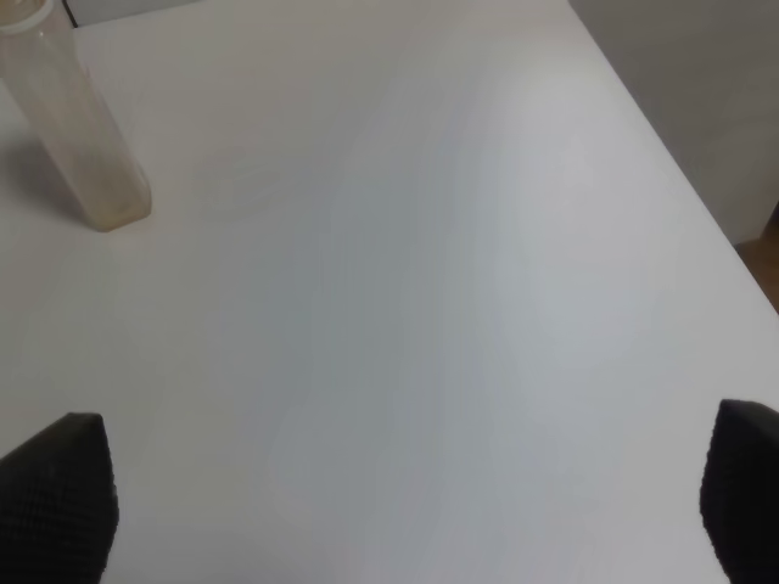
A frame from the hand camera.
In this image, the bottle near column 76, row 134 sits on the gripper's left.
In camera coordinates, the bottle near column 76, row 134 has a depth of 43.2 centimetres.
